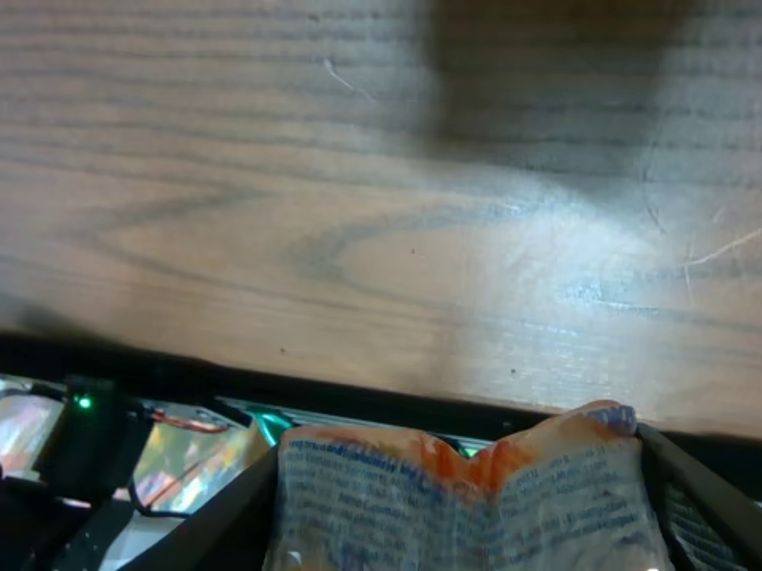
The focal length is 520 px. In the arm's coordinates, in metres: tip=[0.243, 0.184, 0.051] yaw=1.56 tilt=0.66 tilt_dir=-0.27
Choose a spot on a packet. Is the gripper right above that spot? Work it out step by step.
Packet: pixel (464, 495)
Where the gripper would land: (503, 202)
Gap right in the image ≈ 0.004 m
Gap up in the image ≈ 0.012 m (as if seen from straight overhead; perspective puts the point's pixel below the landing spot)
Image right, in the arm's axes = (cos(yaw), sin(yaw)) = (cos(1.56), sin(1.56)) = (0.011, 1.000)
Image up, in the arm's axes = (-sin(yaw), cos(yaw)) = (-1.000, 0.011)
Move = gap right · image right + gap up · image up = 0.004 · (0.011, 1.000) + 0.012 · (-1.000, 0.011) = (-0.012, 0.004) m
New position = tip + move = (0.243, 0.184) + (-0.012, 0.004) = (0.231, 0.188) m
Length of the move = √((-0.012)² + 0.004²) = 0.013 m
Lined up (within 0.02 m)? 0.013 < 0.02, so yes
